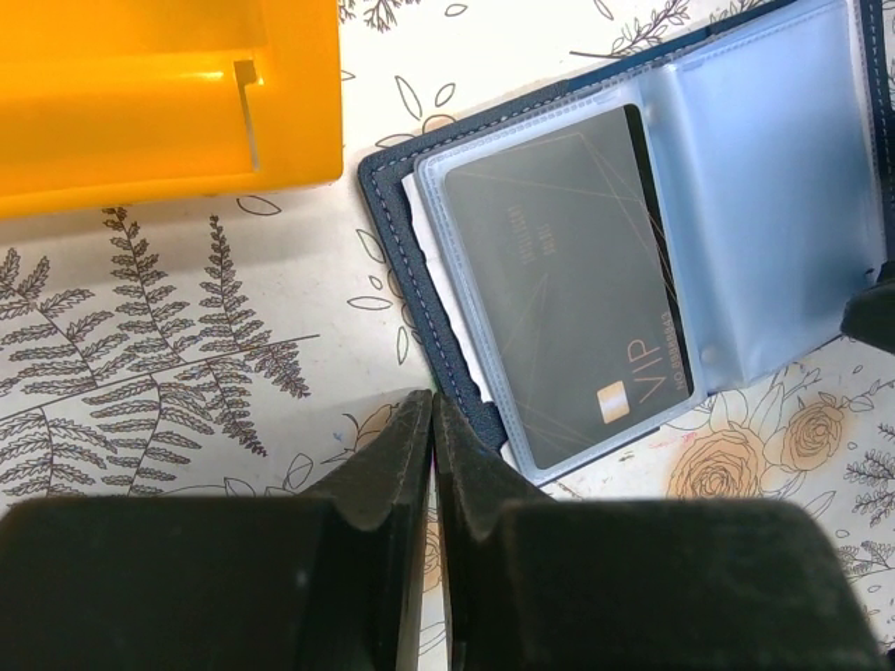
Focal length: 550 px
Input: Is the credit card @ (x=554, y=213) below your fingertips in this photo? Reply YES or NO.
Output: NO.
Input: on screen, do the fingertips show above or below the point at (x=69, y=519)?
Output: Above.
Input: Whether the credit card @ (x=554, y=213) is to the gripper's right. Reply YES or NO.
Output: YES.
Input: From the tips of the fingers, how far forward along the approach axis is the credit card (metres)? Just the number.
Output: 0.029
